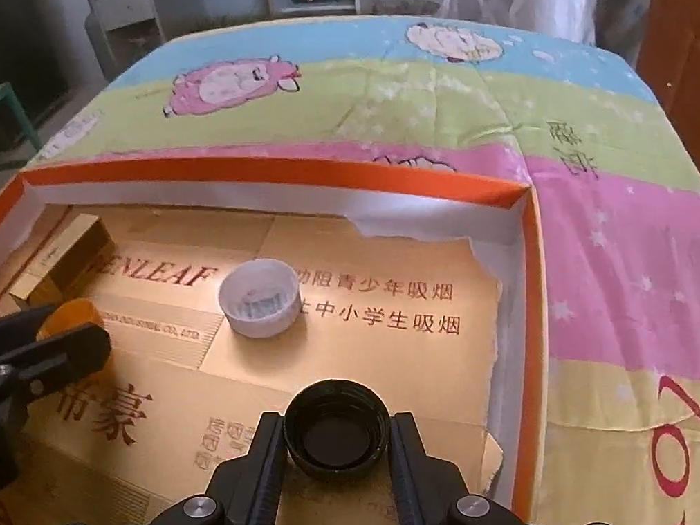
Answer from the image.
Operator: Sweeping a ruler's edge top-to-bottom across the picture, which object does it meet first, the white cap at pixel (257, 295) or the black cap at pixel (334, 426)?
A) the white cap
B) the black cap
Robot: A
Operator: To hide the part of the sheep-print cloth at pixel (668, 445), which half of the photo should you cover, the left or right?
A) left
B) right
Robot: B
